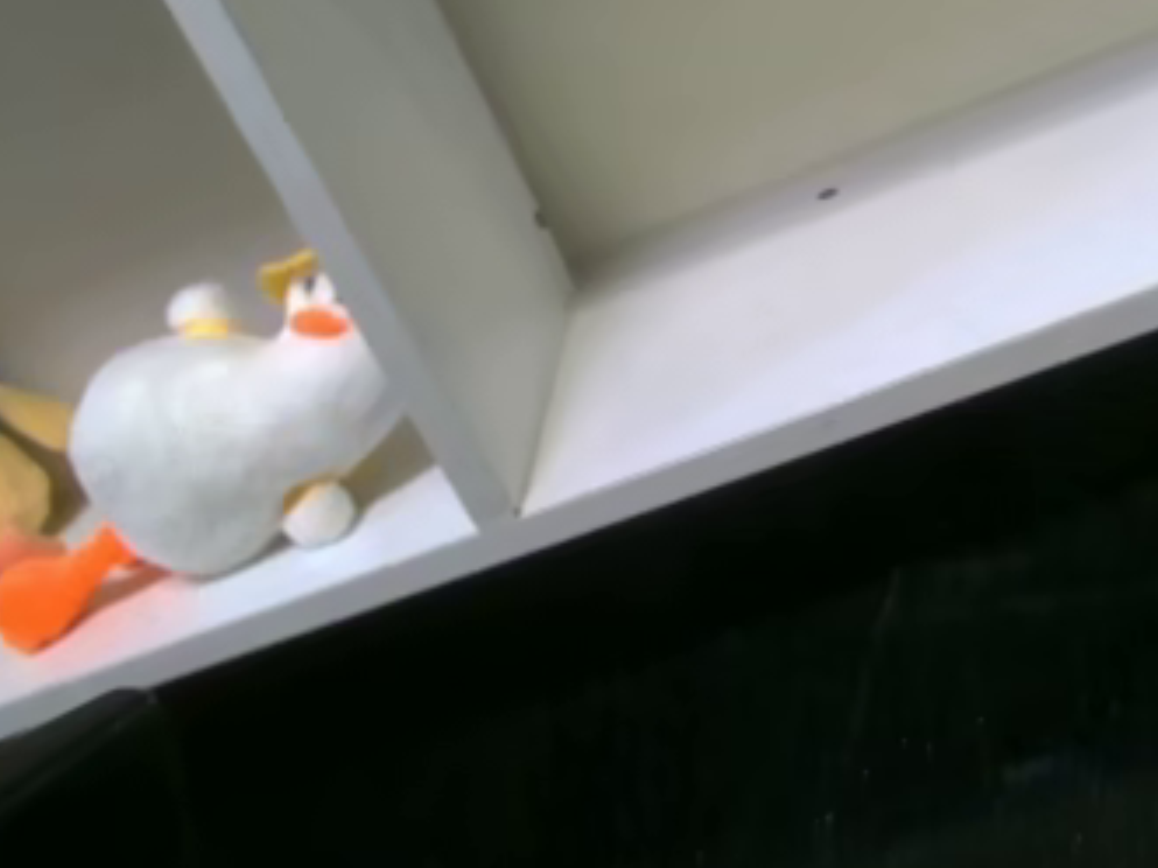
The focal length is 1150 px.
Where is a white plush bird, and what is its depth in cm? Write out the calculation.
Pixel: (229, 418)
Endpoints: (131, 346), (213, 573)
Span in the image = sqrt((213 - 131)^2 + (573 - 346)^2) = 241 px
Physical span: about 7.5 cm
Depth = focal length * physical span / span in the image = 1150 * 7.5 / 241 = 35.8 cm
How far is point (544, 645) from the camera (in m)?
0.421
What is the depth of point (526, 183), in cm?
46.7
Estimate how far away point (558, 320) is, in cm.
43.5
